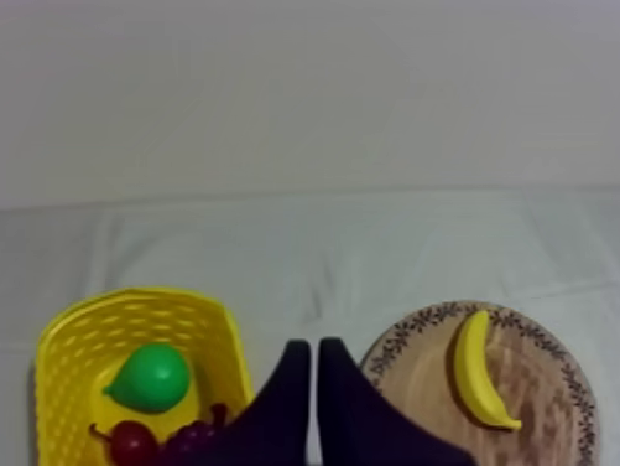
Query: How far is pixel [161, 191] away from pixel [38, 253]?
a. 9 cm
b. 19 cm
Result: b
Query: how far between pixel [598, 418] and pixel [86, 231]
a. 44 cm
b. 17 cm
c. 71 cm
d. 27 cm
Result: c
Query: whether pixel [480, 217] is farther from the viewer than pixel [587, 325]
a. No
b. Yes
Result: b
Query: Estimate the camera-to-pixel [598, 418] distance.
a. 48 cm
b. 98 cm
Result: a
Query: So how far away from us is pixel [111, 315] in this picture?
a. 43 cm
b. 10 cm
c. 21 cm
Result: a
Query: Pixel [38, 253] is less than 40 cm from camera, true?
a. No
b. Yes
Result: a
